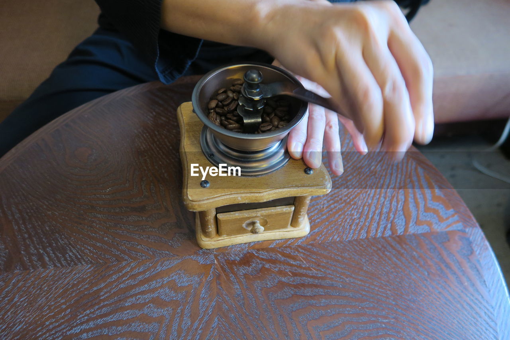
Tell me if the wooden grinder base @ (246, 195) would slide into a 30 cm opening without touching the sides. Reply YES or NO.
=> YES
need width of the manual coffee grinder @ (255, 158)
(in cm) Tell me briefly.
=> Around 12.9 cm across.
